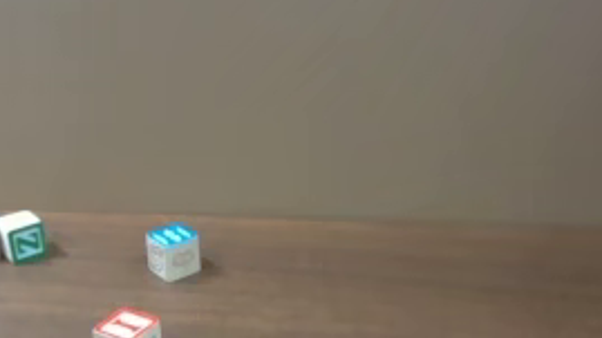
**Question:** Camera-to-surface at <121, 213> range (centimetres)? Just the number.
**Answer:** 65.2

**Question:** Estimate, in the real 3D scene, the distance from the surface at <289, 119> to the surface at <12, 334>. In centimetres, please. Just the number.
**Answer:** 28.3

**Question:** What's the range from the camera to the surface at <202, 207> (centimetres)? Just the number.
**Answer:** 65.1

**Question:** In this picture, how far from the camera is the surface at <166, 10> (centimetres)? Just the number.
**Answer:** 59.0

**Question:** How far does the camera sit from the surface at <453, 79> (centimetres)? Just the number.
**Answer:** 59.4

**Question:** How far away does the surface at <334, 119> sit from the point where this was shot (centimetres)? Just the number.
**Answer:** 61.2

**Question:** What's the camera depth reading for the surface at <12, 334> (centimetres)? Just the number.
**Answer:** 45.9

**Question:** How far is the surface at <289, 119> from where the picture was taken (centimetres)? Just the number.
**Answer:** 61.5

